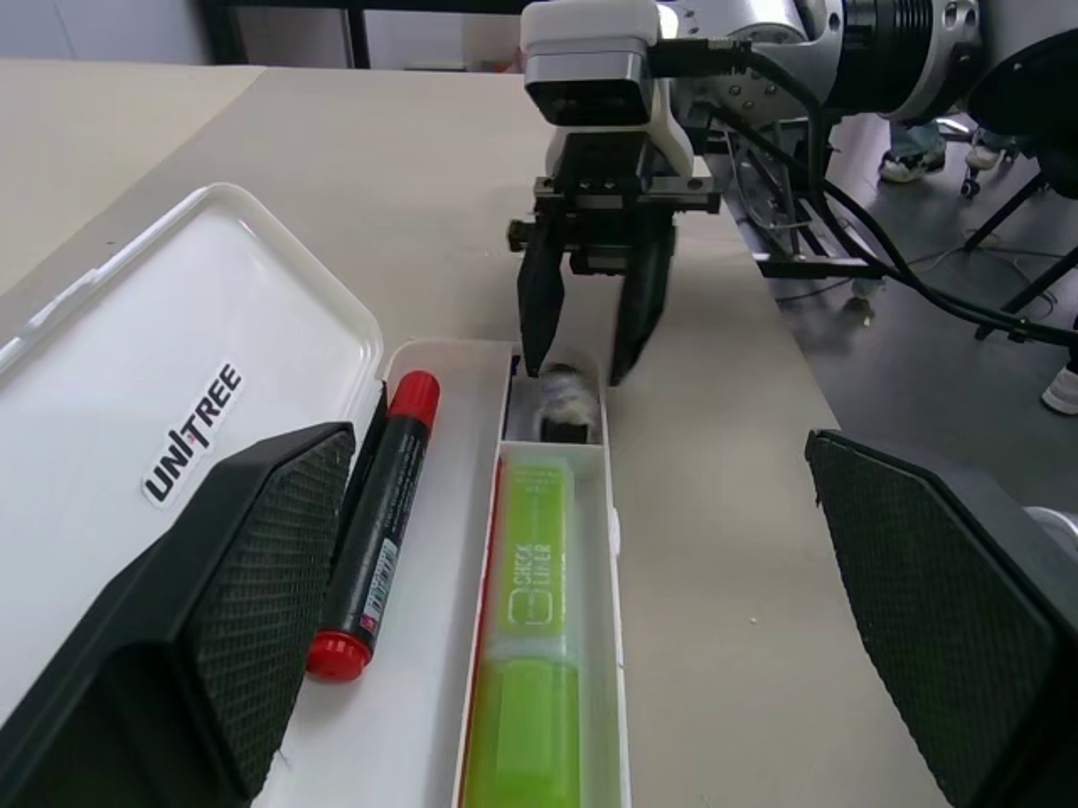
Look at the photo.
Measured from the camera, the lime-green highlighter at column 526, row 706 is 17 centimetres away.
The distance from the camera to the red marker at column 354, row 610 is 18 centimetres.
